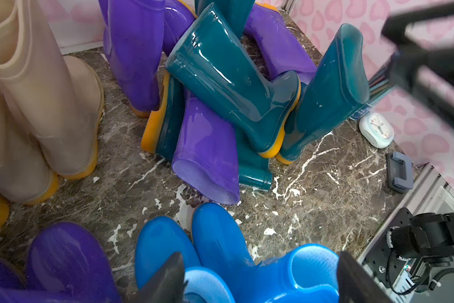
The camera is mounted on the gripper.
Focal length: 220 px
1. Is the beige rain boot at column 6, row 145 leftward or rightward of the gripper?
Left.
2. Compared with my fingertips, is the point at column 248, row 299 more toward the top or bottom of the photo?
Bottom.
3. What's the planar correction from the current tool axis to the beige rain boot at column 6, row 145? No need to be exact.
29 centimetres to the left, then 4 centimetres down.
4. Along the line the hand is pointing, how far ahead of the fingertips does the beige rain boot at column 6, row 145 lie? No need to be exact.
16 centimetres.
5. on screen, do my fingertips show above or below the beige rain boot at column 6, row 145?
Below.
